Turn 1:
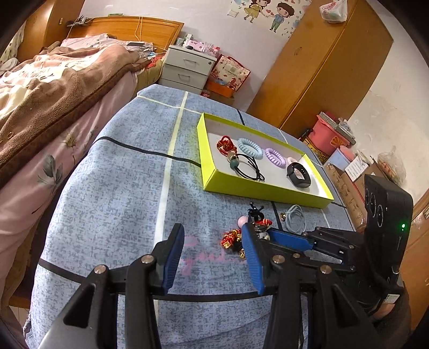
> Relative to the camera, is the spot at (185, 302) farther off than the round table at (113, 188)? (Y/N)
N
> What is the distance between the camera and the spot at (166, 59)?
around 97.8 centimeters
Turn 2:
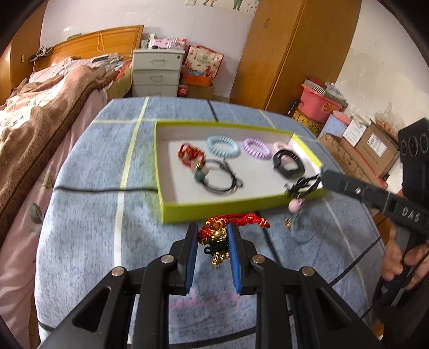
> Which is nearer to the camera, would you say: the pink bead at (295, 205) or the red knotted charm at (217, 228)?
the red knotted charm
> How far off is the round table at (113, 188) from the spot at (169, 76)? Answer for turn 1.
around 133.1 centimeters
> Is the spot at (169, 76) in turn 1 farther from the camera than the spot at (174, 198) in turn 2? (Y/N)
Y
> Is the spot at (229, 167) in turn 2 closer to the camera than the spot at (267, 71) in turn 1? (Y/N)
Y
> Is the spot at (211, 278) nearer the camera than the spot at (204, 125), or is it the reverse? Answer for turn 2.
the spot at (211, 278)
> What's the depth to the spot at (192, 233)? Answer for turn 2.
around 10.3 centimeters
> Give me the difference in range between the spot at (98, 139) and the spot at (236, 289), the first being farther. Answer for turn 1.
around 4.1 centimeters
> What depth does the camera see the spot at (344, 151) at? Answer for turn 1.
around 87.3 centimeters
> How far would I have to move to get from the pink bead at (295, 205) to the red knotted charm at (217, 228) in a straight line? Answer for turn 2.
around 9.3 centimeters
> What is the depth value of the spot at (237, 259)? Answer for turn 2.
around 7.9 centimeters
